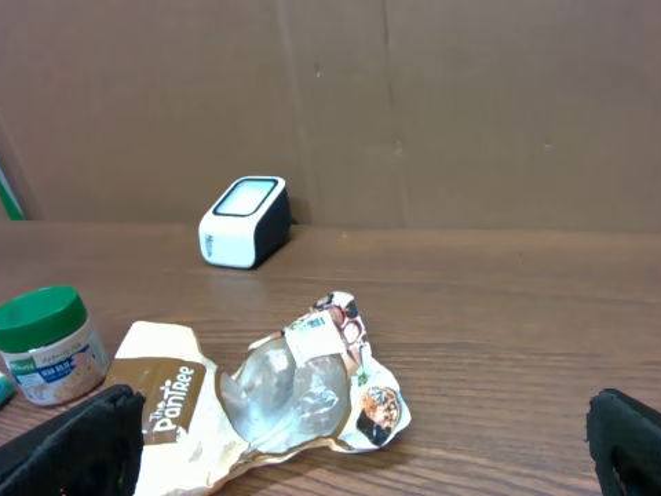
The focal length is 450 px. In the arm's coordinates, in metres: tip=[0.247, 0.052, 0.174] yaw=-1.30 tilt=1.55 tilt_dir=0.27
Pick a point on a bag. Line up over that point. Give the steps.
Bag: at (284, 393)
Spot straight below the gripper: below the picture
Gap right in the picture ≈ -0.083 m
Gap up in the picture ≈ 0.177 m
Picture right, in the arm's axes = (cos(yaw), sin(yaw)) = (cos(-1.30), sin(-1.30)) = (0.267, -0.964)
Picture up, in the arm's axes = (-sin(yaw), cos(yaw)) = (0.964, 0.267)
Move = gap right * picture right + gap up * picture up = -0.083 * (0.267, -0.964) + 0.177 * (0.964, 0.267) = (0.148, 0.127) m
New position = tip + move = (0.247, 0.052) + (0.148, 0.127) = (0.395, 0.179) m
Length of the move = sqrt(0.148^2 + 0.127^2) = 0.195 m
Lined up before moving (within 0.02 m)? 0.195 >= 0.02, so no
